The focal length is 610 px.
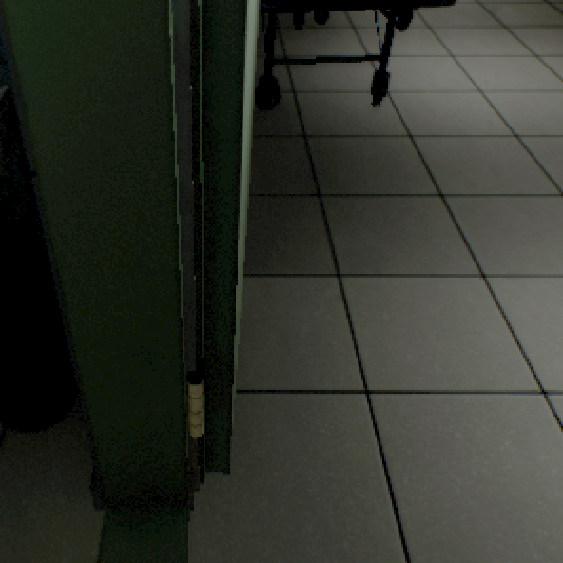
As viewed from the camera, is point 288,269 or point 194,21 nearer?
point 194,21

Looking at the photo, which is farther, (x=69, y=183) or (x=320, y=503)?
(x=320, y=503)

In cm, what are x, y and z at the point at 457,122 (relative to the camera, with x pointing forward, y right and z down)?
(310, 85, -79)

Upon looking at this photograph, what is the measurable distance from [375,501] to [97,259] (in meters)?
0.98

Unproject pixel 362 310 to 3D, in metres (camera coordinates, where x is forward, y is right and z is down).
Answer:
(2.05, 0.25, 0.09)

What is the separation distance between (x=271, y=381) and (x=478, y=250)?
3.31 feet

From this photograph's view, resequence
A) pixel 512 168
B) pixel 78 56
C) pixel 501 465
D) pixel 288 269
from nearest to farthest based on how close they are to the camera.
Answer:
pixel 78 56 < pixel 501 465 < pixel 288 269 < pixel 512 168

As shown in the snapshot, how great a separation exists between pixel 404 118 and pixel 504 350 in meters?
1.53

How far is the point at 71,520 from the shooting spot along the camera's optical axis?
1.43 metres

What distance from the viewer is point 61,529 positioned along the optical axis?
141cm

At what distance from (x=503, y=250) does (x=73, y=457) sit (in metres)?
1.66

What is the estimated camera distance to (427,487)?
5.23 feet

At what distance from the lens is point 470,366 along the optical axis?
1910 mm

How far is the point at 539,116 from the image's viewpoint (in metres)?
3.20

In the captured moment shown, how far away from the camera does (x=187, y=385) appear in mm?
1213

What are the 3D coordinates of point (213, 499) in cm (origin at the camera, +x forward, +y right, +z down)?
(151, -17, 53)

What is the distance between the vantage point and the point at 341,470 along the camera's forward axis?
1604mm

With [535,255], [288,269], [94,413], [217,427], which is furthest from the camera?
[535,255]

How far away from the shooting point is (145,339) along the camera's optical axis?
3.50 feet

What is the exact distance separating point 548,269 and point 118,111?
1900 millimetres

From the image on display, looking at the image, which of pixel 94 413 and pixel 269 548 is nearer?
pixel 94 413

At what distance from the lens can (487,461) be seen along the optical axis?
1671 millimetres

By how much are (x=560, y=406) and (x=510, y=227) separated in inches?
33.4
